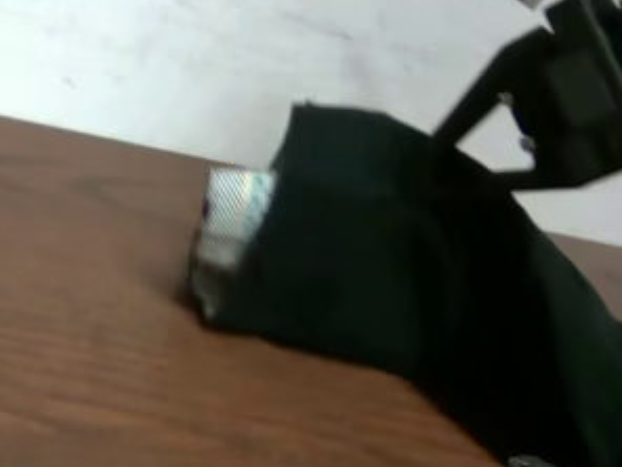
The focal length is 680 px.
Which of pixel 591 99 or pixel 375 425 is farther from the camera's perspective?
pixel 375 425

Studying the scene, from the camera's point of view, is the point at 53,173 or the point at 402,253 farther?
the point at 53,173

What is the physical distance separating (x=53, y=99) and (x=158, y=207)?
0.476ft

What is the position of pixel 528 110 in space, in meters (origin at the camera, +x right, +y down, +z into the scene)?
(0.084, -0.049, 0.295)

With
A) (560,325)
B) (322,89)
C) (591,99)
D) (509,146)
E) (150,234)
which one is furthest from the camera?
(509,146)

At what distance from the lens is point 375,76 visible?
642 mm

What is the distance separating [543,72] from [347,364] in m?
0.218

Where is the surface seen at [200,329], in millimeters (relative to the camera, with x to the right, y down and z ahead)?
(-67, 58, 408)

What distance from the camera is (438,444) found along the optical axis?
0.403 meters

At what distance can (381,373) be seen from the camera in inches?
17.41

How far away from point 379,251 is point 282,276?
0.180 ft

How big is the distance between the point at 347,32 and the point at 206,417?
38.6 centimetres

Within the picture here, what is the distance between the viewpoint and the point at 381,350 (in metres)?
0.431

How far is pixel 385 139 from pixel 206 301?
13.9cm

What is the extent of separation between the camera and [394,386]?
1.425ft

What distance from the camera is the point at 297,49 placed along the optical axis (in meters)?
0.605

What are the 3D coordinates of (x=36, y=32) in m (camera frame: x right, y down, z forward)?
(-0.223, -0.165, 0.529)

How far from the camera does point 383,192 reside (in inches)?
14.73

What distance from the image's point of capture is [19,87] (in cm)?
54.6

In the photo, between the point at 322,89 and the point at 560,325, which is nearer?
the point at 560,325

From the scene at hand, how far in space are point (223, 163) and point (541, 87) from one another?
0.389 meters

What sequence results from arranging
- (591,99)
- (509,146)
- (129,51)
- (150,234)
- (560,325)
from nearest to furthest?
(591,99) < (560,325) < (150,234) < (129,51) < (509,146)

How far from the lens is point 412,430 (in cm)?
40.5
